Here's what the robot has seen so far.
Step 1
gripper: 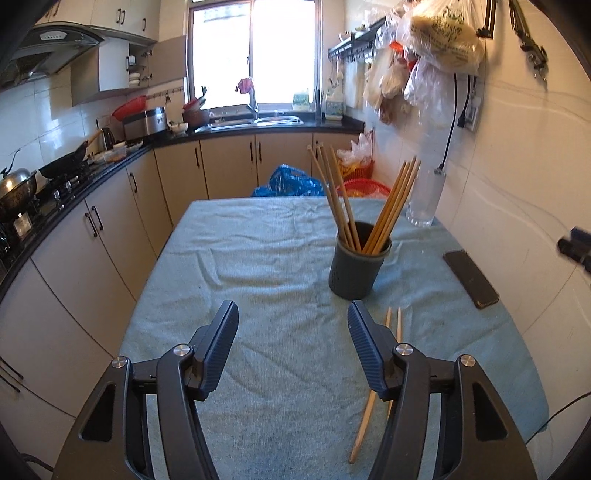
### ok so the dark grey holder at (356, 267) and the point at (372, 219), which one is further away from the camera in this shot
point at (372, 219)

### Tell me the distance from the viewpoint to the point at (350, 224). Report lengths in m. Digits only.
0.337

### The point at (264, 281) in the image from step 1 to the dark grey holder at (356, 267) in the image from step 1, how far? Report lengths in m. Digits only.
0.157

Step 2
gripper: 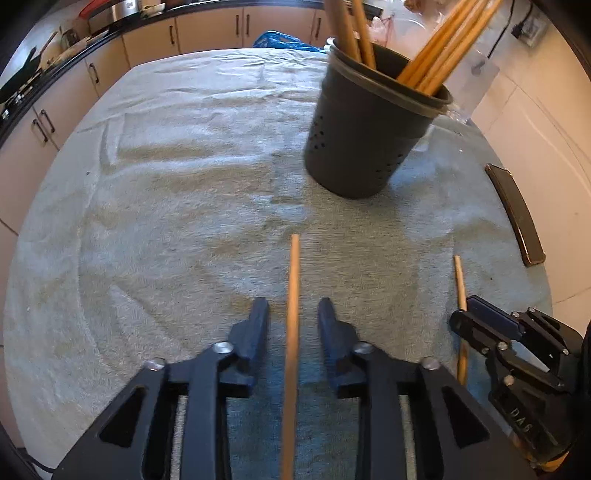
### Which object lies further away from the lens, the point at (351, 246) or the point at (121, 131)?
point at (121, 131)

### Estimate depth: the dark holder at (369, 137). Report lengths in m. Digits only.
0.114

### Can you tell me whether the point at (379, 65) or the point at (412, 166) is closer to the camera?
point at (379, 65)

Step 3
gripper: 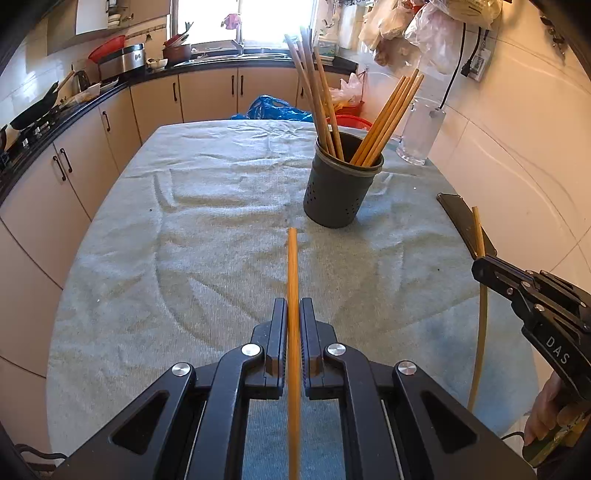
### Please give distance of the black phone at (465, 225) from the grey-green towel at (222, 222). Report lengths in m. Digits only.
0.417

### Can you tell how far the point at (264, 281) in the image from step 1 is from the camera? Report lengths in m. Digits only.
0.378

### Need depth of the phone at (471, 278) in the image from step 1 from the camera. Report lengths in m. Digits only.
0.369

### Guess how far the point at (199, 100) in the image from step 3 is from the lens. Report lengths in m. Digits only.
1.104

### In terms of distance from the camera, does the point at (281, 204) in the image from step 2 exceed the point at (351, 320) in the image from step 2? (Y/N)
Y

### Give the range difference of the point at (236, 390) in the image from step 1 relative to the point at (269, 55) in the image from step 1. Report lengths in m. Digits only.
-1.184

